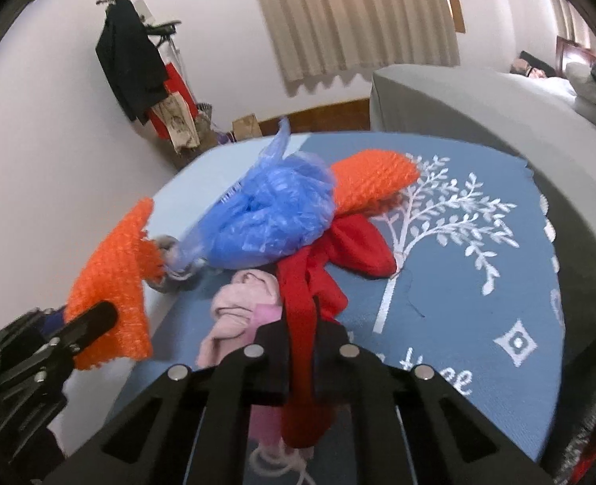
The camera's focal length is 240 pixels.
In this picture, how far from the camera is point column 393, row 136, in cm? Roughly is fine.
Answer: That's 30 cm.
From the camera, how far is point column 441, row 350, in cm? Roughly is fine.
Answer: Approximately 11 cm.
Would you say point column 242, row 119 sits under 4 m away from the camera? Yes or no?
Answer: yes
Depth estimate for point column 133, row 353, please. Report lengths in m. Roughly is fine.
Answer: It's roughly 0.11 m from the lens.
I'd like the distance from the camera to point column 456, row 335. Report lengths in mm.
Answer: Estimated at 115 mm.
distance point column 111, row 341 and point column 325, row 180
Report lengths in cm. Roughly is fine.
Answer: Close to 17 cm.
